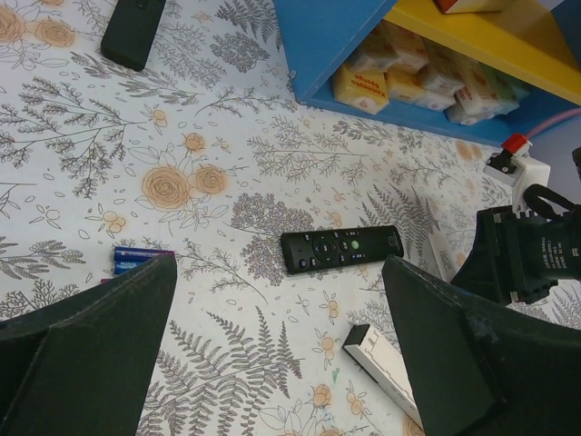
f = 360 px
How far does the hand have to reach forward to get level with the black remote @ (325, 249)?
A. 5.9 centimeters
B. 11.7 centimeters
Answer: B.
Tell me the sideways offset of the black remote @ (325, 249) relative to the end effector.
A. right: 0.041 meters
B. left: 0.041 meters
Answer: A.
